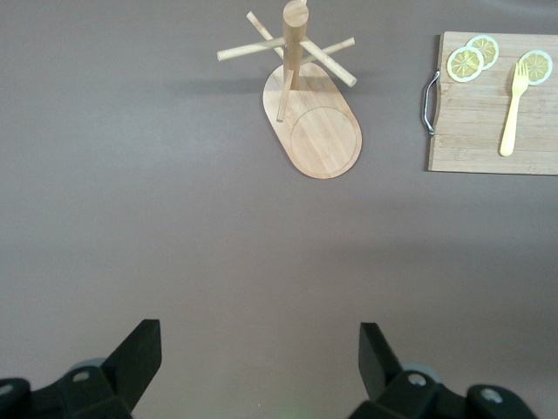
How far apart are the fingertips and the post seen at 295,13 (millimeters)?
About 294 millimeters from the post seen at 295,13.
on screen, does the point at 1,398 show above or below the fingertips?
In the photo, the point at 1,398 is below the fingertips.
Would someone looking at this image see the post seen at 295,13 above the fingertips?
Yes.
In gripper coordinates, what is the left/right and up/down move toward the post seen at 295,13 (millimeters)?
You'd move 23 millimeters to the right and 236 millimeters up.
